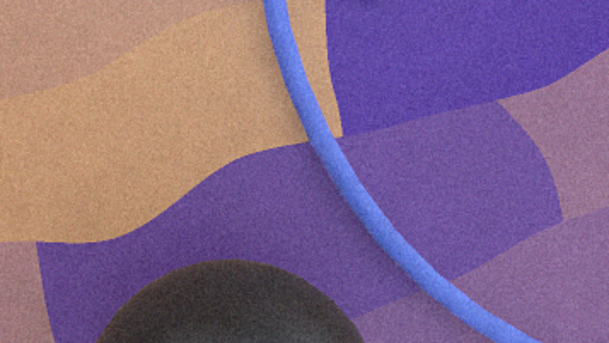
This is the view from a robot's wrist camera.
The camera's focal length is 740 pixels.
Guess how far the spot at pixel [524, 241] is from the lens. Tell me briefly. 218 millimeters, roughly.
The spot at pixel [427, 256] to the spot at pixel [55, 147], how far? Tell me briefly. Roughly 109 millimeters.
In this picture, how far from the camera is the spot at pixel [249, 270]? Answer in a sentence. The depth is 163 millimeters.
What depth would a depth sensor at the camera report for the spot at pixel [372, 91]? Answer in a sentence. It's about 213 millimeters away.
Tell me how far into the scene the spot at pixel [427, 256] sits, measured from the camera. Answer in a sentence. I'd say 214 millimeters.
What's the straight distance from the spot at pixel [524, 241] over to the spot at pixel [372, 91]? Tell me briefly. roughly 61 millimeters
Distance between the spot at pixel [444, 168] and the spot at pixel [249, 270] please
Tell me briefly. About 77 millimeters, straight-line.
